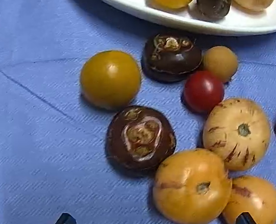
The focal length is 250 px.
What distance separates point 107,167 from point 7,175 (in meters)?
0.07

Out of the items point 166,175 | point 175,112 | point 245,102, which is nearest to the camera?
point 166,175

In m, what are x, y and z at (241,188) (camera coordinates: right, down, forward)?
(0.061, 0.044, 0.134)

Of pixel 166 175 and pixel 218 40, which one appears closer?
pixel 166 175

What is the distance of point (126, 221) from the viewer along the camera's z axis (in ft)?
0.47

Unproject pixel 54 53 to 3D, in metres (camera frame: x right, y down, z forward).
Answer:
(-0.064, -0.046, 0.182)

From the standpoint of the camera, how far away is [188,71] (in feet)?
0.55

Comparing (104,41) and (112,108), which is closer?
(112,108)

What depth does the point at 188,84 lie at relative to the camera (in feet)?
0.54

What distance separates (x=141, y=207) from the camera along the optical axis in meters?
0.15

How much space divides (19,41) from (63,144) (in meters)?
0.10

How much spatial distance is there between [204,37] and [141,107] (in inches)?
3.74

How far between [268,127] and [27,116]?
16.0cm

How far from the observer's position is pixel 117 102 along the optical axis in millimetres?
150

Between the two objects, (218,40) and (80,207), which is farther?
(218,40)

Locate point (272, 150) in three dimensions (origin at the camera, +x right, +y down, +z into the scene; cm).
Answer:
(10.2, 2.7, 16.9)

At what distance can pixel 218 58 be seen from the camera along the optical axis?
0.17m

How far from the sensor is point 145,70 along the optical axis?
182 mm

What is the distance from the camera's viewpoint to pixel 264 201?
0.418ft

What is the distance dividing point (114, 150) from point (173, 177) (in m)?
0.04

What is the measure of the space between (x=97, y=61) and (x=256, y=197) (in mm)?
123

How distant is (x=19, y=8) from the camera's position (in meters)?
0.20

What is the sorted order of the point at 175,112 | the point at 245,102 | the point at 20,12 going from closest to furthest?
the point at 245,102 < the point at 175,112 < the point at 20,12
